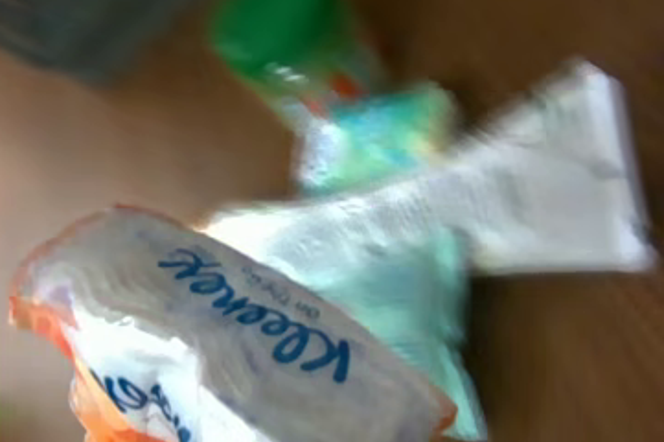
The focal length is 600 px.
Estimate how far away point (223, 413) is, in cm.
7.6
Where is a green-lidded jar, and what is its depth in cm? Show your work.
Pixel: (286, 43)
Edge pixels: (236, 72), (349, 11)
Apparent size = sqrt((349 - 236)^2 + (72 - 11)^2) = 128 px
True size: about 6.4 cm
Distance = focal length * true size / apparent size = 600 * 6.4 / 128 = 30.0 cm
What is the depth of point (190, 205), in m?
0.41
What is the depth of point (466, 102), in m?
0.31
